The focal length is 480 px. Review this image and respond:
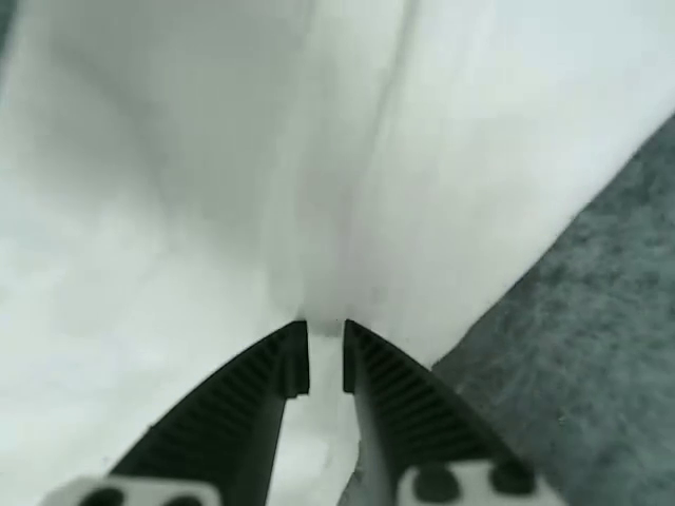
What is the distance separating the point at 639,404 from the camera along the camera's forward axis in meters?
0.166

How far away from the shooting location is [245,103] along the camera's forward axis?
0.413 feet

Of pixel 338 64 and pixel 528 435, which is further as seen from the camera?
pixel 528 435

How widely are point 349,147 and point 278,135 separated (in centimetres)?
1.9

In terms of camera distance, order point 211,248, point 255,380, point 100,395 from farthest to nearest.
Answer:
point 100,395 → point 211,248 → point 255,380

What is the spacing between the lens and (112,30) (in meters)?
0.119

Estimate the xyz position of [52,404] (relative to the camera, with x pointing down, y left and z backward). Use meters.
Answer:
(0.052, 0.099, -0.167)

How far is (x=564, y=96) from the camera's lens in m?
0.125

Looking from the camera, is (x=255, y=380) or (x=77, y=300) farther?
(x=77, y=300)

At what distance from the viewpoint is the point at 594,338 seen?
0.155 meters

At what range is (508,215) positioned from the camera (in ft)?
0.455

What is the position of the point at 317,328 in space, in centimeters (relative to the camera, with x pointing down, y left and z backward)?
(2.4, 0.6, -15.4)

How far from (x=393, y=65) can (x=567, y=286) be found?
8.5cm

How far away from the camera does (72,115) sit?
127mm

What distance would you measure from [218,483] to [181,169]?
0.086 m

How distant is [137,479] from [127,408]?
4.00 inches

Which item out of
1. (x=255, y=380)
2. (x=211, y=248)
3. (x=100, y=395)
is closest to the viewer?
(x=255, y=380)

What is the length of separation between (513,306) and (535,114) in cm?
5.9

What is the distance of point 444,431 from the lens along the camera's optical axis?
0.089 m

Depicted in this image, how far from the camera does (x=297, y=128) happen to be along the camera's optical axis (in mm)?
129

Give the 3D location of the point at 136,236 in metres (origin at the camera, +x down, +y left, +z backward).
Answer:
(-0.005, 0.059, -0.141)

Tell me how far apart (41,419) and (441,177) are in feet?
0.526

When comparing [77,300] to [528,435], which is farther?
[528,435]
